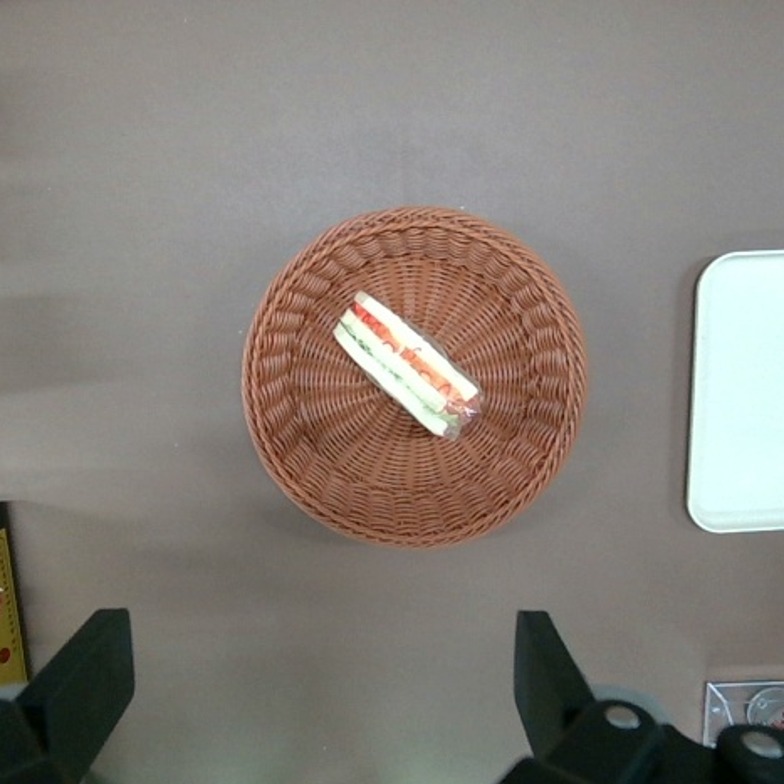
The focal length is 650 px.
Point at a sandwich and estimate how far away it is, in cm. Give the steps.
Location: (408, 365)
Endpoints: (385, 389), (429, 341)
Size in the image = √((429 - 385)² + (389 - 341)²) = 65 px
Real size ≈ 5.1 cm
Distance from the camera = focal length · real size / size in the image = 650 · 5.1 / 65 = 51.0 cm
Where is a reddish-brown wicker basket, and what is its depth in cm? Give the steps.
Location: (289, 422)
Endpoints: (242, 376), (586, 376)
Size in the image = 586 - 242 = 344 px
Real size ≈ 29.0 cm
Distance from the camera = focal length · real size / size in the image = 650 · 29.0 / 344 = 54.8 cm
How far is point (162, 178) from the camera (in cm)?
57.0
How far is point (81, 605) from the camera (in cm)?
64.9
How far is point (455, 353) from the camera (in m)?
0.578
